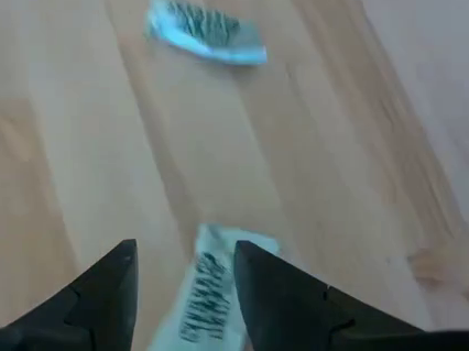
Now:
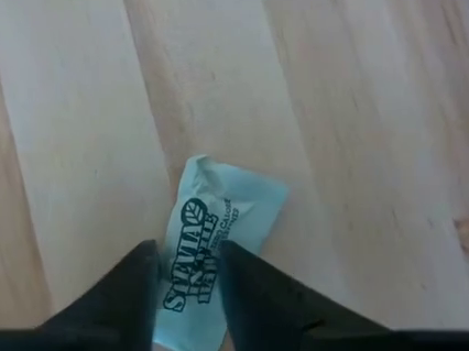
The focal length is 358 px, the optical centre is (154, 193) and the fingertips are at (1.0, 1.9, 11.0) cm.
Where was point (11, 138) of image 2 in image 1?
[60, 212]
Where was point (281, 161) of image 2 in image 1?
[269, 225]
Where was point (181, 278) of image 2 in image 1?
[194, 314]
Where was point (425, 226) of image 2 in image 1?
[384, 263]
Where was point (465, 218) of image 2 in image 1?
[415, 254]
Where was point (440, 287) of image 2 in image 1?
[403, 310]
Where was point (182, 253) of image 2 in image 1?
[195, 294]
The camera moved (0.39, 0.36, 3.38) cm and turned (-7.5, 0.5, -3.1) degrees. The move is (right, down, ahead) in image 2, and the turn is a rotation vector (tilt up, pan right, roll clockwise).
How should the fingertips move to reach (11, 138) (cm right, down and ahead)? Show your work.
In image 1: (60, 212)
Lens distortion: small
Corrected for the turn = (60, 212) rotated by (7.5, -0.5, 3.1) degrees = (57, 160)
Parallax in x = 57 - 11 = 46 px
Pixels from centre = 57 - 154 = -97 px
Depth = (focal length * move right - pixels from centre * move ahead) / parallax = (358 * 0.39 - (-97) * 3.38) / 46 = (139.62 - (-327.86)) / 46 = 467.48 / 46 = 10.2 cm
Right of the camera = (x - centre x) * depth / focal length = (11 - 154) * 10.2 / 358 = -4.1 cm
Down from the camera = (y - centre y) * depth / focal length = (138 - 193) * 10.2 / 358 = -1.6 cm
Offset = (right, down, depth) - fingertips = (-4.1, -1.6, 10.2) - (1.0, 1.9, 11.0) = (-5.1, -3.5, -0.8) cm
Between the fingers? no
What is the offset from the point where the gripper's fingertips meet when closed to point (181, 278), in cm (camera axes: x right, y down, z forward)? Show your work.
In image 1: (194, 314)
Lens distortion: small, but the point shifts too little to triangulate reliably
Estimated depth ≈ 9.9 cm
Right of the camera = (x - centre x) * depth / focal length = (181 - 154) * 9.9 / 358 = 0.7 cm
Down from the camera = (y - centre y) * depth / focal length = (278 - 193) * 9.9 / 358 = 2.4 cm
Offset = (right, down, depth) - fingertips = (0.7, 2.4, 9.9) - (1.0, 1.9, 11.0) = (-0.3, 0.5, -1.1) cm
Between the fingers? yes
